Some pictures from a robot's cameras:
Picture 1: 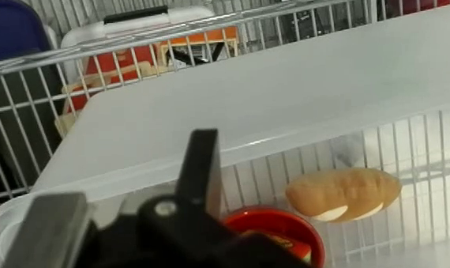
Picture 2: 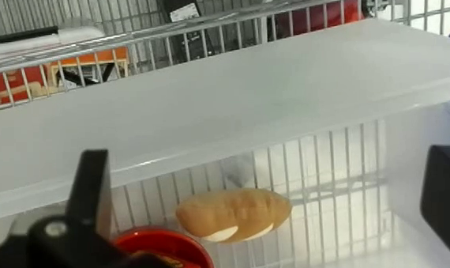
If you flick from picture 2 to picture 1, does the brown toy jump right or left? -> right
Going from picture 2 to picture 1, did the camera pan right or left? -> left
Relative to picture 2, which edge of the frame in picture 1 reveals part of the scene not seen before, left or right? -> left
